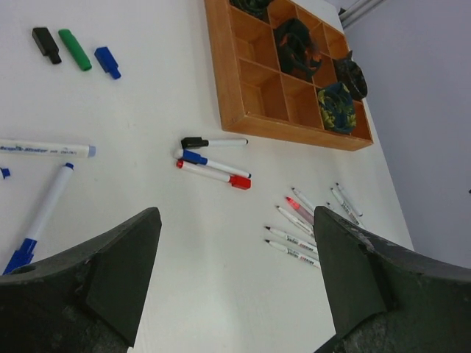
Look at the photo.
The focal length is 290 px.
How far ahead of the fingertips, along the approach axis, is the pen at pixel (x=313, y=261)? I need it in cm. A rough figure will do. About 9 centimetres.
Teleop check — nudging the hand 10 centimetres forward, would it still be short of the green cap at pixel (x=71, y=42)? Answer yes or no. Yes.
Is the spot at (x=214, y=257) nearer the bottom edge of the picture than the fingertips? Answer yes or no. Yes.
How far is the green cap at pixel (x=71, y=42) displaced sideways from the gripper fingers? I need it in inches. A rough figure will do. 6 inches to the left.
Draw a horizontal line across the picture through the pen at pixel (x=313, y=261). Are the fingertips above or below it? Above.
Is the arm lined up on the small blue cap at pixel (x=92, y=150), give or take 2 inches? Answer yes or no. No.
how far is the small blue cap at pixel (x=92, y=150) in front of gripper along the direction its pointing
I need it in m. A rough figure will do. About 0.11 metres.
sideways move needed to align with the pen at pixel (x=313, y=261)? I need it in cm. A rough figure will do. 11 centimetres to the right.
